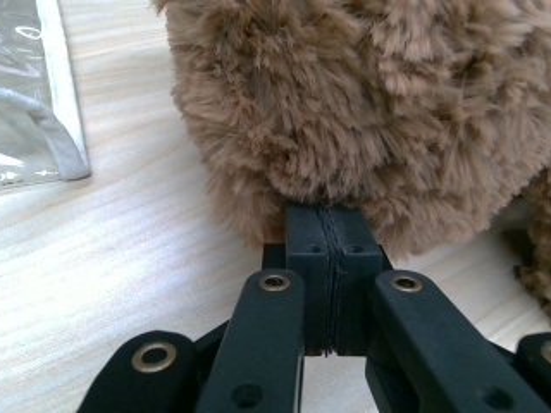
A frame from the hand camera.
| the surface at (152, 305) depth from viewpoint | 13.7 centimeters |
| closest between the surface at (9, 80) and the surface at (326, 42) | the surface at (326, 42) |
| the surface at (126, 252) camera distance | 14.7 centimeters |
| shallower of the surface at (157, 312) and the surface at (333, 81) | the surface at (333, 81) |
